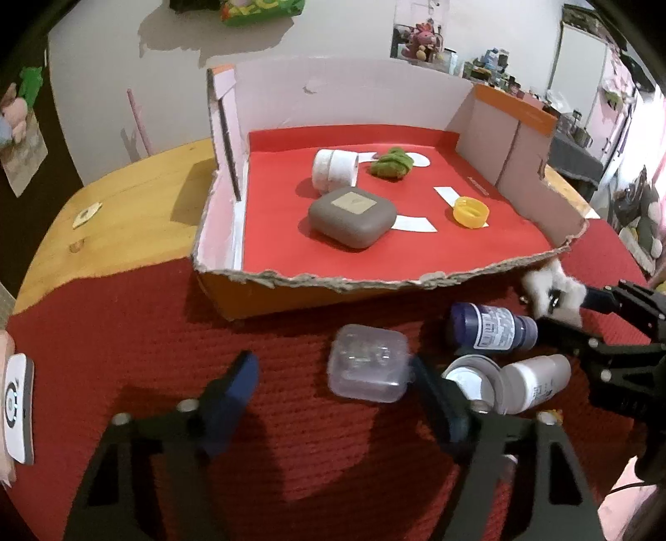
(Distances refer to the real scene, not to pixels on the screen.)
How far apart, point to point, are the spot at (157, 371) and the spot at (421, 239)? Answer in a sentence.
From the spot at (157, 371) to the spot at (421, 239) it is 184 millimeters.
How far into the scene is the spot at (157, 371), counting from the camera? Answer in a sentence.
The spot at (157, 371) lies at roughly 110 millimeters from the camera.
Depth-wise, which is further back, the spot at (409, 275) or the spot at (374, 369)? Answer in a sentence.
Of the spot at (409, 275) and the spot at (374, 369), the more remote from the camera is the spot at (409, 275).
Of the spot at (421, 239) and the spot at (504, 324), which has the smaller depth? Answer in a sentence.
Of the spot at (421, 239) and the spot at (504, 324), the shallower in depth is the spot at (504, 324).
How far from the camera would you say the spot at (142, 194) is? Answer in a sentence.
The camera sees the spot at (142, 194) at a depth of 217 millimeters.
Tell me how far into the scene the spot at (210, 85) sits, measured from the camera. Answer in a sentence.
Measured from the camera, the spot at (210, 85) is 97 millimeters away.
Work out how far the spot at (374, 369) is from the spot at (210, 85). Answer in a sentence.
The direct distance between the spot at (374, 369) and the spot at (210, 85) works out to 173 millimeters.
Find the distance between the spot at (142, 194) and the spot at (504, 324). Answer in a sentence.
Measured in 3D, the distance from the spot at (142, 194) to the spot at (504, 324) is 347 millimeters.
